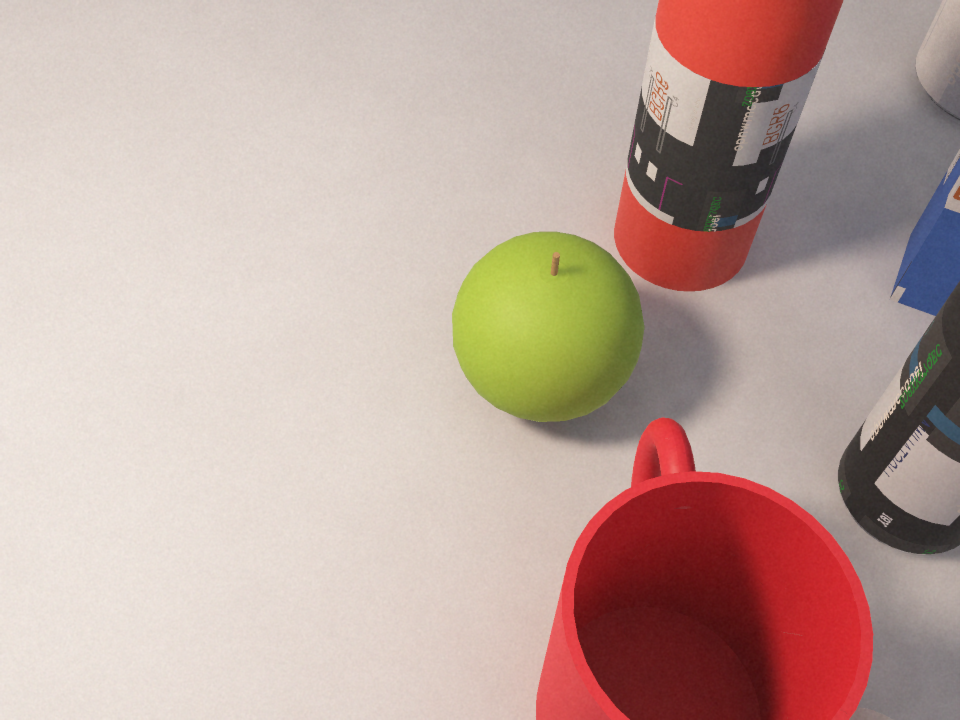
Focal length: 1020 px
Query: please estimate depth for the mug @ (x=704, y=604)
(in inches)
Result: ~13.6 inches
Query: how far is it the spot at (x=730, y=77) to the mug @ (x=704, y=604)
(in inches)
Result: ~7.0 inches
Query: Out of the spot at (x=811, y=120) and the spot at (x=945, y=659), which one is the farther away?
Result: the spot at (x=811, y=120)
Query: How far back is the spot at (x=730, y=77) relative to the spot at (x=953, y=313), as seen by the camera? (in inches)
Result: ~1.8 inches
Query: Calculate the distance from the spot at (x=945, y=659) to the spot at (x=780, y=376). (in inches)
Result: ~4.8 inches
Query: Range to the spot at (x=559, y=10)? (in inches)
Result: ~21.2 inches
